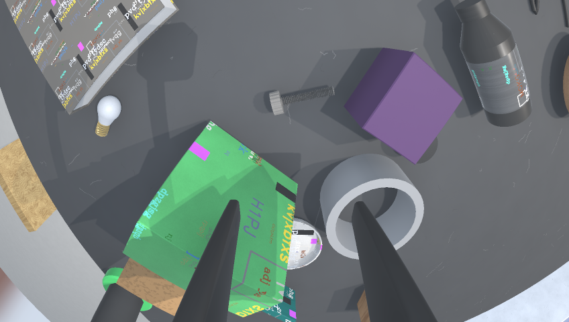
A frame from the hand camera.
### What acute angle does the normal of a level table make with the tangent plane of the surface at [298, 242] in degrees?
90

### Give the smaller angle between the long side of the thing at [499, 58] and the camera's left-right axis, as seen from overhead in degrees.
52

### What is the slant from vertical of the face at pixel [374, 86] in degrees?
0

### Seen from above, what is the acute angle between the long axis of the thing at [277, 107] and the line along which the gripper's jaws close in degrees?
15

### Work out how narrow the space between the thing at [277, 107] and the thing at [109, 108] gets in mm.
141

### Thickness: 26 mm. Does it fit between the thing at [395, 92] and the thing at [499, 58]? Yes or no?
Yes.

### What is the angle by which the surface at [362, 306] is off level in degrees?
90

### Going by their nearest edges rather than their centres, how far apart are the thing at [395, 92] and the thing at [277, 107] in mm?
15

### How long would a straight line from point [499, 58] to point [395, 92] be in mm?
106

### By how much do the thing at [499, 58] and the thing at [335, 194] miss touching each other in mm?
103

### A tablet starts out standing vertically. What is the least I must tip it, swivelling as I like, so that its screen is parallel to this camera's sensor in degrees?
64

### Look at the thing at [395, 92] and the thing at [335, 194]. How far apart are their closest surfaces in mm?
20

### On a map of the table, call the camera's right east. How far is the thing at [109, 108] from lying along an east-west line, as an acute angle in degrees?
54

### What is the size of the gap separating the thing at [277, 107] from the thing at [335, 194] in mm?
65

